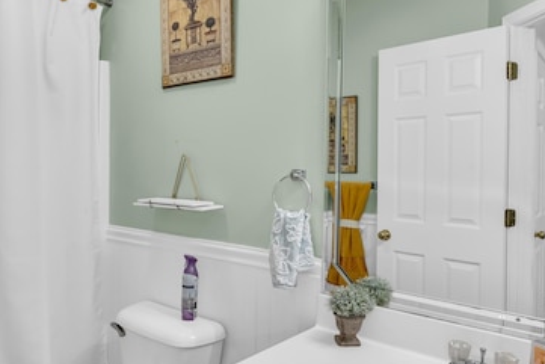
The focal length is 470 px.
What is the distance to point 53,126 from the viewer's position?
177 cm

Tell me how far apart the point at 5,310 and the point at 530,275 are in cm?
166

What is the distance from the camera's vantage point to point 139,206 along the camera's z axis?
1.94 meters

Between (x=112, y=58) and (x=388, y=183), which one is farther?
(x=112, y=58)

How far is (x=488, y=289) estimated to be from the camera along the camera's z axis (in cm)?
121

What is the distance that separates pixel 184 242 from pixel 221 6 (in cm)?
88

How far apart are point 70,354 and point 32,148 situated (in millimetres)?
849

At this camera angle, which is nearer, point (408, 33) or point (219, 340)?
point (408, 33)

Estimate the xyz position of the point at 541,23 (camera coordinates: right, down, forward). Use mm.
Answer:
(620, -371, 1127)

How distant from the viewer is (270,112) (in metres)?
1.55

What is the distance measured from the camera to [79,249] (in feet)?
6.11

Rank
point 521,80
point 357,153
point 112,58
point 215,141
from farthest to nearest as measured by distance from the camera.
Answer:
1. point 112,58
2. point 215,141
3. point 357,153
4. point 521,80

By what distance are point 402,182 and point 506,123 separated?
0.95 ft

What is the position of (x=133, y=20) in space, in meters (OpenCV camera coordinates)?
(-0.60, -0.70, 1.94)

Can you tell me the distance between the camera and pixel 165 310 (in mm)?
1775

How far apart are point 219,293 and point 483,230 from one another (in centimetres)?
90

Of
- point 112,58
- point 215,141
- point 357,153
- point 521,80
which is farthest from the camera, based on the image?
point 112,58

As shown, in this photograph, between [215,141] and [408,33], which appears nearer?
[408,33]

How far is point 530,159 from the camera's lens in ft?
3.75

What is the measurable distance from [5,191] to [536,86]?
1669 millimetres

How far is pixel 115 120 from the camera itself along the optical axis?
80.9 inches

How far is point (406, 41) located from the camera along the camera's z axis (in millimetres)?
1296

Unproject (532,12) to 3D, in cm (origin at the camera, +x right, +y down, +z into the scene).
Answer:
(61, -40, 114)
